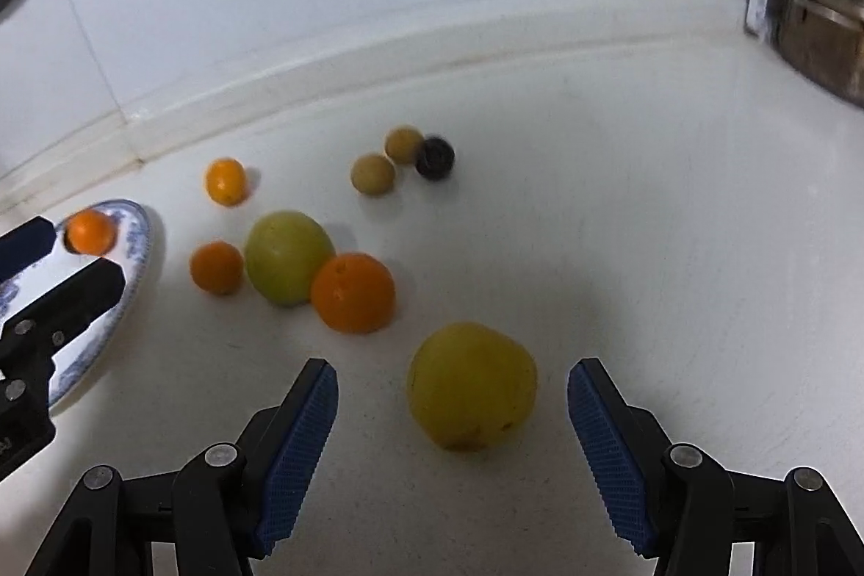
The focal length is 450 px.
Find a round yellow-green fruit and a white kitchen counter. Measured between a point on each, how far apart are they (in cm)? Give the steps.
Round yellow-green fruit: pixel (472, 386), depth ≈ 14.5 cm
White kitchen counter: pixel (666, 253), depth ≈ 22.7 cm
Gap across the image ≈ 11.8 cm
Depth gap = 22.7 - 14.5 = 8.2 cm
Total distance = sqrt(gap across the image^2 + depth gap^2) = sqrt(11.8^2 + 8.2^2) = 14.4 cm
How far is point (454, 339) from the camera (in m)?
0.157
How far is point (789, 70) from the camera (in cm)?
36.6
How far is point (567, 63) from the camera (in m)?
0.389
